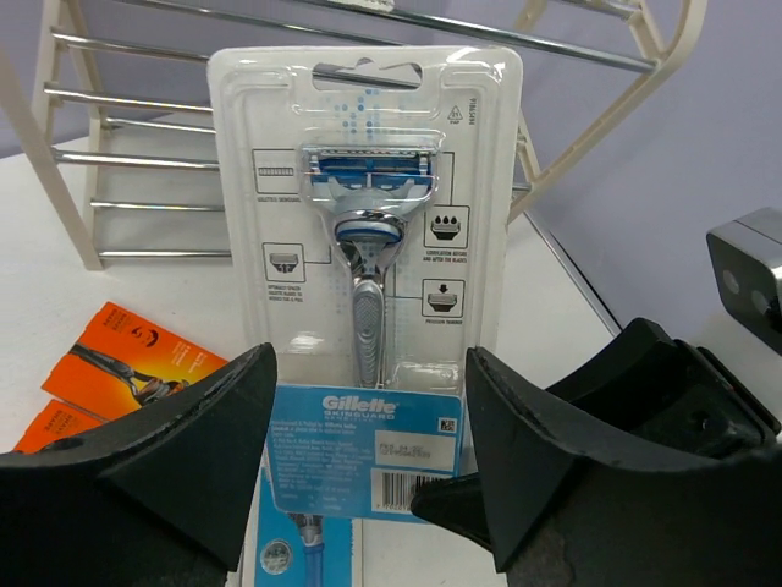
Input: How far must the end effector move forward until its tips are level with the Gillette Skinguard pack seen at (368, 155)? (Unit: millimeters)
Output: 45
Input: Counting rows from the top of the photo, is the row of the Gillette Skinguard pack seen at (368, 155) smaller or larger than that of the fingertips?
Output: smaller
